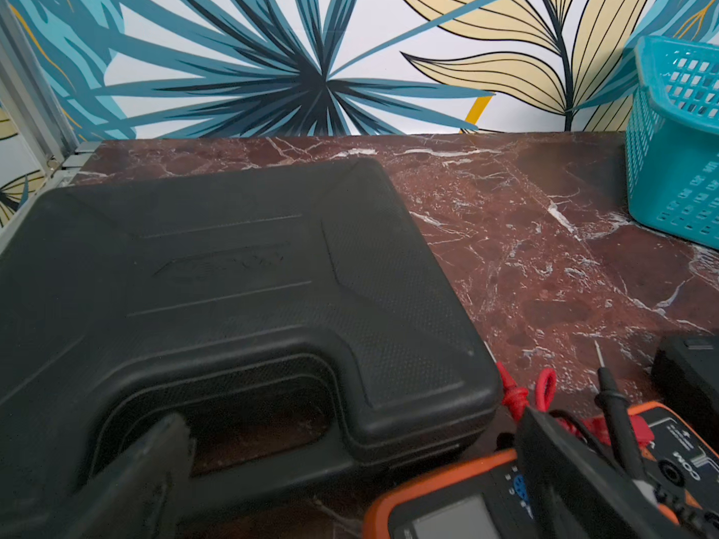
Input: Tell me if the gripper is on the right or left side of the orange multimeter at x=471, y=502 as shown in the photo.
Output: left
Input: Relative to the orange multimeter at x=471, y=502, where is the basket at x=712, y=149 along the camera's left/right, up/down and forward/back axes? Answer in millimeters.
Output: 217 mm to the right; 154 mm up; 118 mm forward
